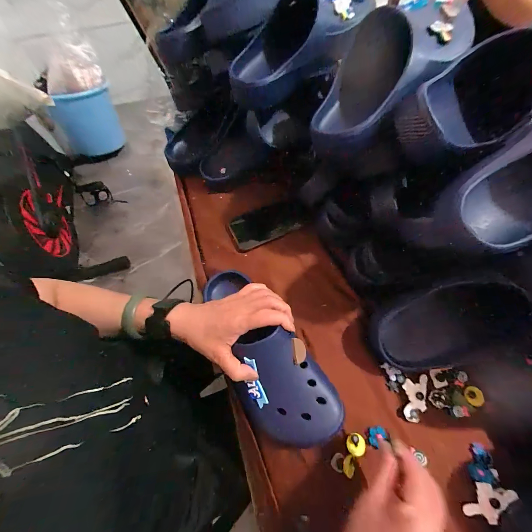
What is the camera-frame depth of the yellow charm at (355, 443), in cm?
34.1
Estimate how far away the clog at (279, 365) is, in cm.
34.5
